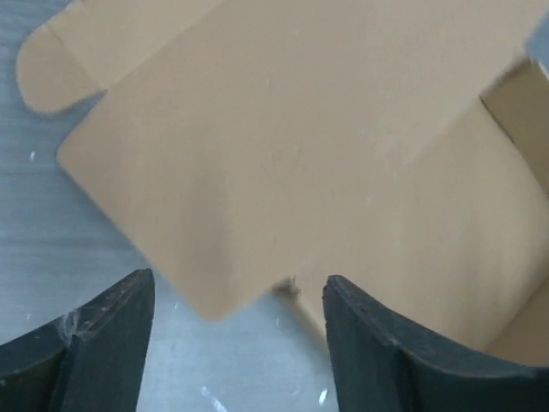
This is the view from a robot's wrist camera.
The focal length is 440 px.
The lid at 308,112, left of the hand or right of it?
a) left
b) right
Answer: b)
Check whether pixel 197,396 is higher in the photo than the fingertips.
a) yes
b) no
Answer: b)
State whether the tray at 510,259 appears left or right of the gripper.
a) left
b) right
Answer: b)
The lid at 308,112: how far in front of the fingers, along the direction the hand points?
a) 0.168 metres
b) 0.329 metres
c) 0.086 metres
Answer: a)
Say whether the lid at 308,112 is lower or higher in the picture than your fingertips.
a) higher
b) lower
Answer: a)
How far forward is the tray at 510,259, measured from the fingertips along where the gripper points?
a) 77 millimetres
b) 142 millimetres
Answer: b)
